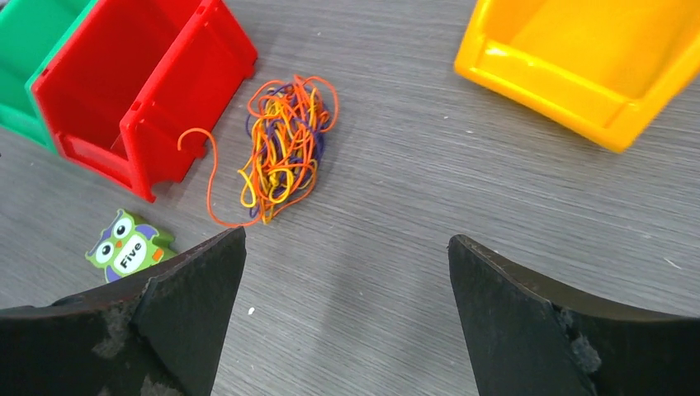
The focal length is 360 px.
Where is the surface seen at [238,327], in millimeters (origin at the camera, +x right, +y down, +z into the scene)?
(-82, 92, 255)

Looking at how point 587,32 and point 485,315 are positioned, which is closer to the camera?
point 485,315

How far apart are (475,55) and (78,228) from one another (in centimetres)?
36.8

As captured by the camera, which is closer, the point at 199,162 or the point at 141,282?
the point at 141,282

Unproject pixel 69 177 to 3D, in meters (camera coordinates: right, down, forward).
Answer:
(-0.283, -0.022, 0.354)

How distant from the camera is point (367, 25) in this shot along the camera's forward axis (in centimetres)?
32.4

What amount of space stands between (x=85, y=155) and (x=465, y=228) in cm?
32.1

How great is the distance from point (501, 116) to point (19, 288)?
1.435ft

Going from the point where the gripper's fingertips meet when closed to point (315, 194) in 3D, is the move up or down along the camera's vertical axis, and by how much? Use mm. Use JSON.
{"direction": "up", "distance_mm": 21}

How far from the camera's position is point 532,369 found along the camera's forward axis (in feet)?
0.263

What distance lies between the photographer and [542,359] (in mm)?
76

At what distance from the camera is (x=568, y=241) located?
22.1 cm

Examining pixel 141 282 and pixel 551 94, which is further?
pixel 551 94

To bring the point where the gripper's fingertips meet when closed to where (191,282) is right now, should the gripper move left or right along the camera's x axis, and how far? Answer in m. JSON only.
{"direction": "left", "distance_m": 0.043}

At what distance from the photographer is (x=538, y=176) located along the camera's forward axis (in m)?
0.239

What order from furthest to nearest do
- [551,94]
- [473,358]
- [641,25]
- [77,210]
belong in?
[77,210] > [641,25] > [551,94] > [473,358]

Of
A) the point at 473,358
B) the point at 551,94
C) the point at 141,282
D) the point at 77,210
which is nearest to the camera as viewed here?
the point at 141,282

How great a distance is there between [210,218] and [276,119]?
101mm

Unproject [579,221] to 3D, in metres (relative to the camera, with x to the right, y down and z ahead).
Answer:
(0.143, 0.014, 0.223)

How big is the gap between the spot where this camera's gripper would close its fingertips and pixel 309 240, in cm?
12.0

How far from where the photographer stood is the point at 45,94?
0.288m

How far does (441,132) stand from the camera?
268 millimetres

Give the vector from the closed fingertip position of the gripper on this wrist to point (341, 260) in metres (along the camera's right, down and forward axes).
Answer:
(-0.005, 0.026, 0.104)

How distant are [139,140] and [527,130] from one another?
0.913 feet

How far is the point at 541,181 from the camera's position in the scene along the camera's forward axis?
0.238 m

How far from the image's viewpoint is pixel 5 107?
34.4 cm

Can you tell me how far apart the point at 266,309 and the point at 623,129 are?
251 mm
